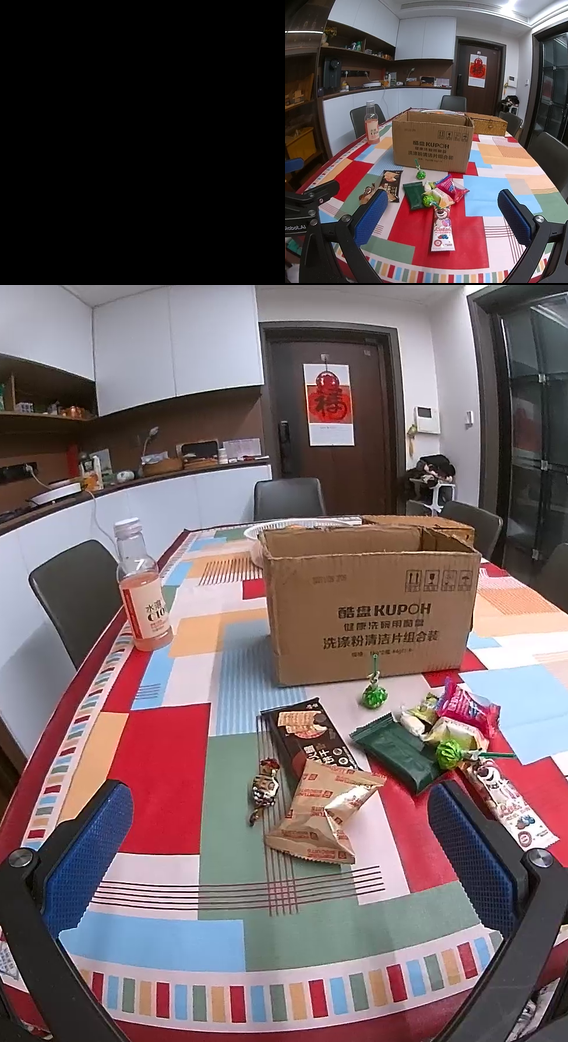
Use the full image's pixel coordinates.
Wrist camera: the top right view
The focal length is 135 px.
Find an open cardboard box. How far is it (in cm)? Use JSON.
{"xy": [433, 146], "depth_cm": 38.0}
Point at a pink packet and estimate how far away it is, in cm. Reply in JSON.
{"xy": [452, 189], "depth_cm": 31.4}
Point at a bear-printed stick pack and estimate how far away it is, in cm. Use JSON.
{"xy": [443, 226], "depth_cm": 23.0}
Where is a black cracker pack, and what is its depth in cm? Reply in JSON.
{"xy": [392, 185], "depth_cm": 32.1}
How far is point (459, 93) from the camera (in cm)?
249.1
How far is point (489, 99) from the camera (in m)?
2.489
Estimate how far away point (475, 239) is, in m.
0.218
